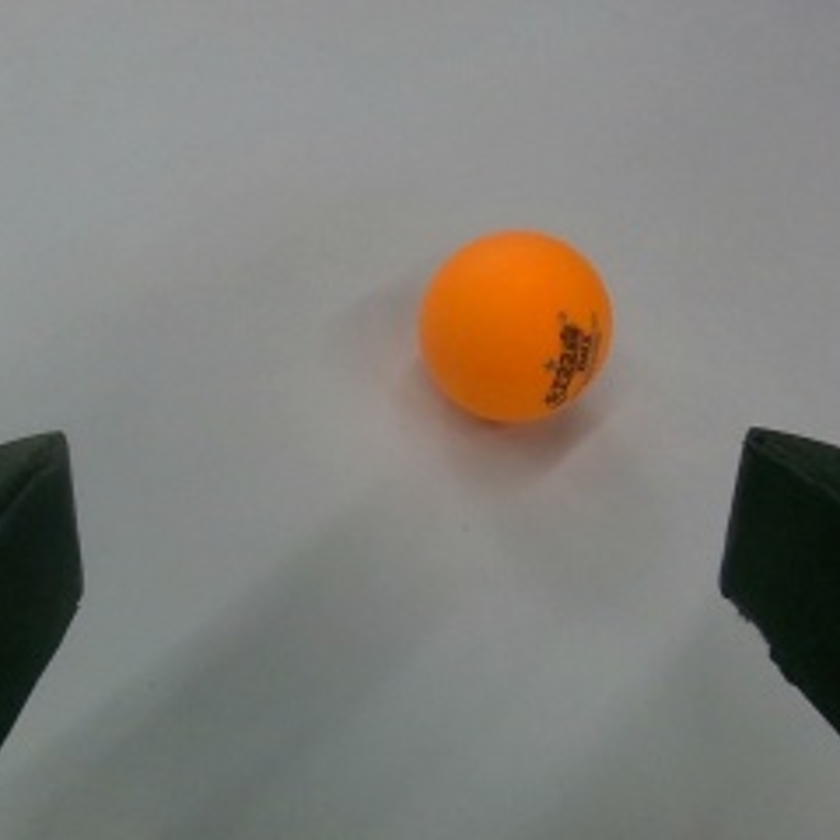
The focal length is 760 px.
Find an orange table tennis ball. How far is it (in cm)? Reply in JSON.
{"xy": [519, 316], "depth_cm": 14.5}
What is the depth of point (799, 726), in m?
0.14
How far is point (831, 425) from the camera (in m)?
0.18
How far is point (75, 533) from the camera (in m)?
0.09
